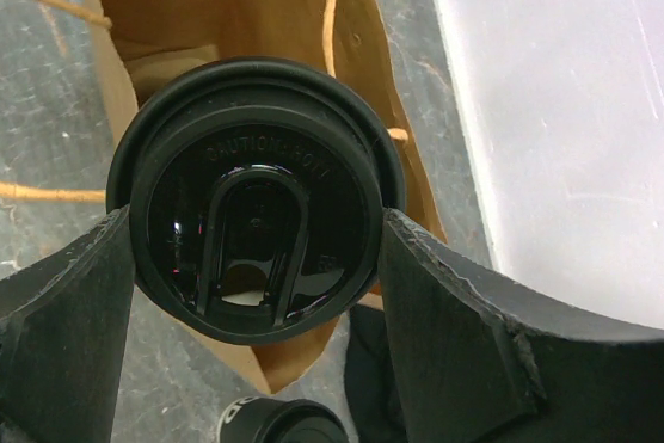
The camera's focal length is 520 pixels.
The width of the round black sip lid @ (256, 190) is 0.076 meters.
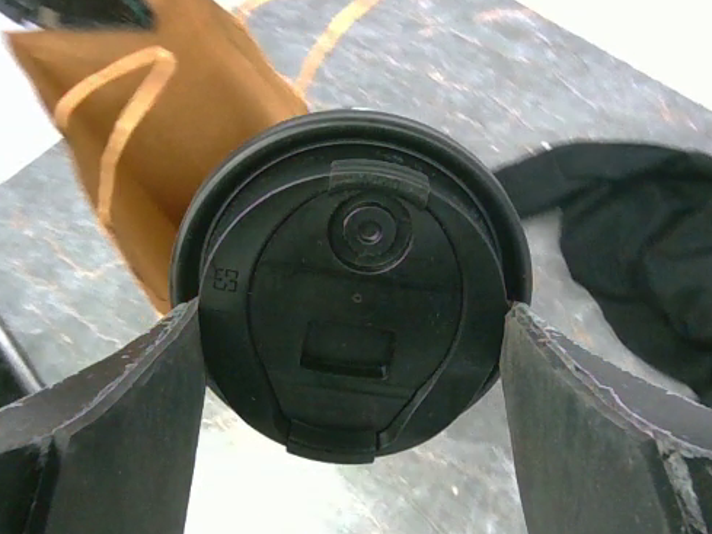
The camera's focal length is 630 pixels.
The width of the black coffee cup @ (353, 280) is 0.081 meters.
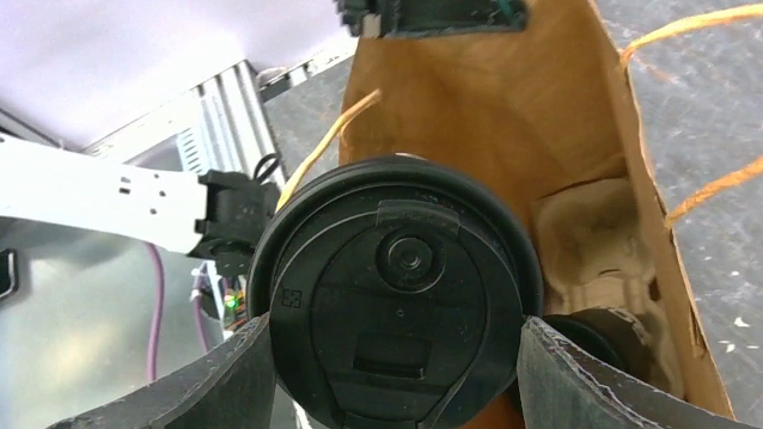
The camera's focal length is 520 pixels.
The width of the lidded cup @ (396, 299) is 0.079 meters.
